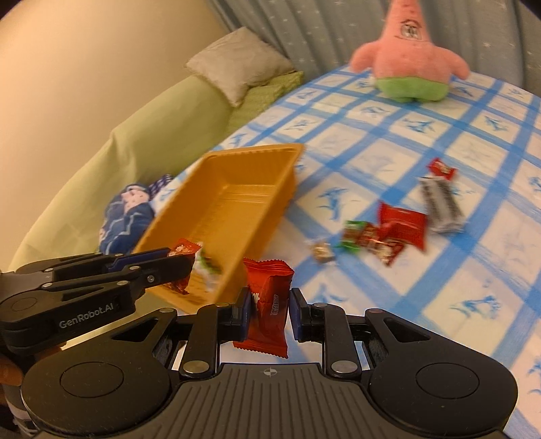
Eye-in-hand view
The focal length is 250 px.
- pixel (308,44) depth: 97.1 cm
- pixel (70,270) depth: 14.8 cm
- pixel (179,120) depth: 119.5 cm
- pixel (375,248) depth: 26.3 cm
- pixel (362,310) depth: 23.5 cm
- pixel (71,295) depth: 10.5 cm
